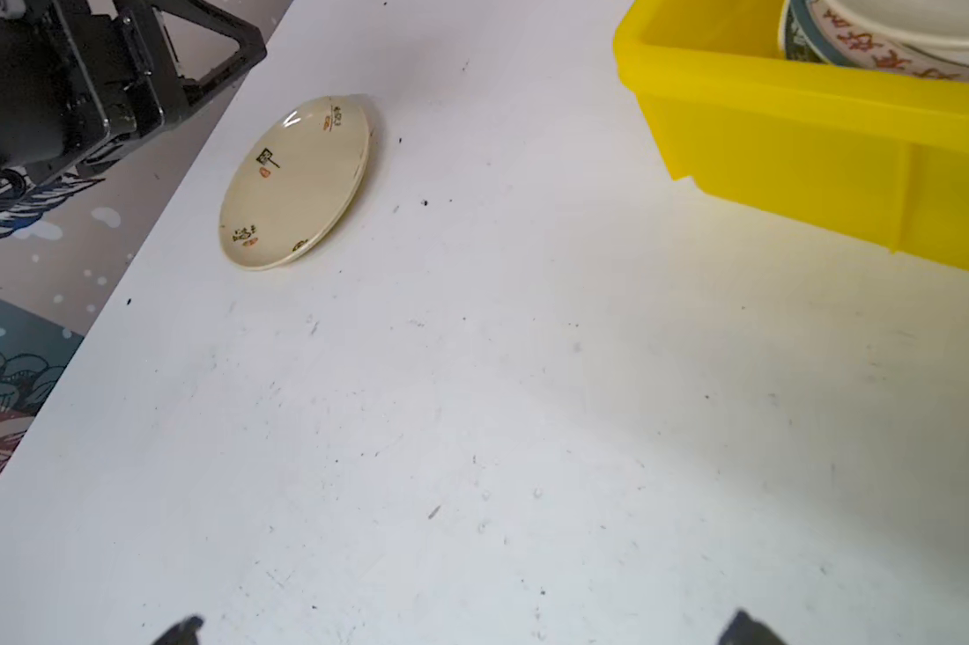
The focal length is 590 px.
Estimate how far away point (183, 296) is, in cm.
49.9
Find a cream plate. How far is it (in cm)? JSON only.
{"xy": [291, 192], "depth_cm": 47.8}
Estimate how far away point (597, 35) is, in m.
0.386
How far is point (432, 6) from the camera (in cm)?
49.7
